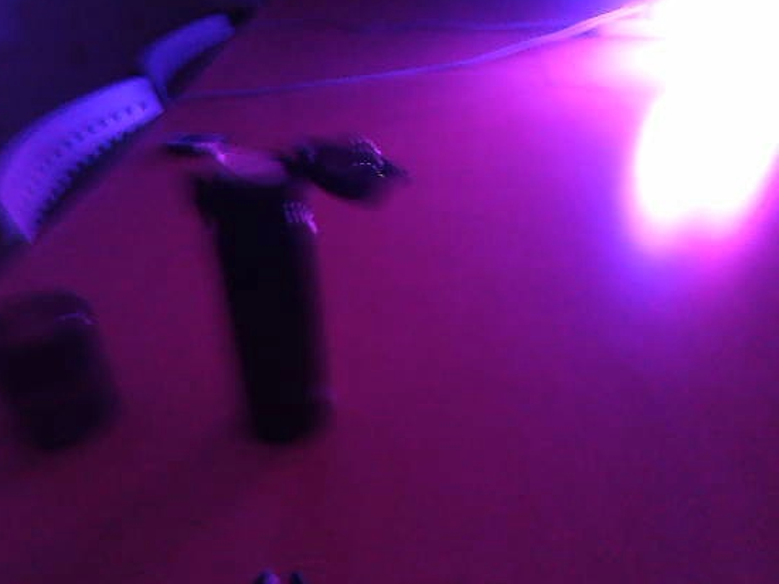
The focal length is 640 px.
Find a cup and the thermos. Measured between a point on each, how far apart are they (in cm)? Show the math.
Cup: at (50, 363), depth ~ 45.3 cm
Thermos: at (272, 313), depth ~ 40.6 cm
Offset across the image ~ 16.3 cm
Depth offset = 45.3 - 40.6 = 4.7 cm
Total distance = sqrt(offset across the image**2 + depth offset**2) = sqrt(16.3**2 + 4.7**2) = 17.0 cm
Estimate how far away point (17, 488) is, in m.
0.472
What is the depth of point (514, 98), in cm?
104.4
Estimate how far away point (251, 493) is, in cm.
43.7
